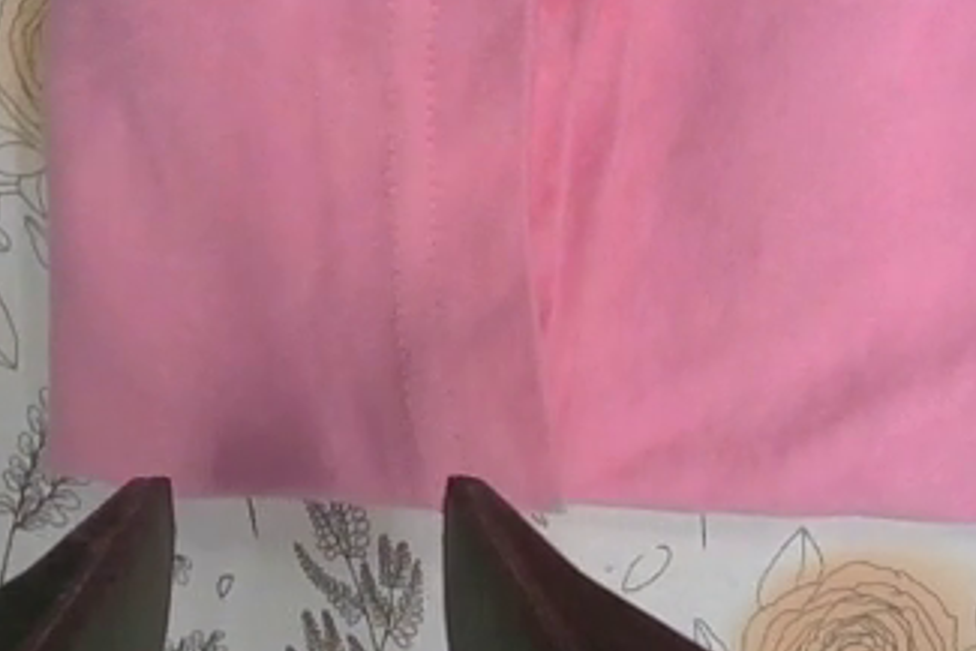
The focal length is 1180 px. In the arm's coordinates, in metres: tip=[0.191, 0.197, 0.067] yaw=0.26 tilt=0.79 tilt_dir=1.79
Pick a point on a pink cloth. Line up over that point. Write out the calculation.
Pink cloth: pixel (653, 64)
Spot straight below the gripper: (299, 450)
Gap right in the image ≈ 0.059 m
Gap up in the image ≈ 0.063 m
Image right, in the arm's axes = (cos(yaw), sin(yaw)) = (cos(0.26), sin(0.26)) = (0.966, 0.257)
Image up, in the arm's axes = (-sin(yaw), cos(yaw)) = (-0.257, 0.966)
Move = gap right × image right + gap up × image up = 0.059 × (0.966, 0.257) + 0.063 × (-0.257, 0.966) = (0.041, 0.076) m
Goal = tip + move = (0.191, 0.197) + (0.041, 0.076) = (0.232, 0.273) m
Distance to move = √(0.041² + 0.076²) = 0.086 m
Lined up before the move (within 0.02 m)? 0.086 ≥ 0.02, so no
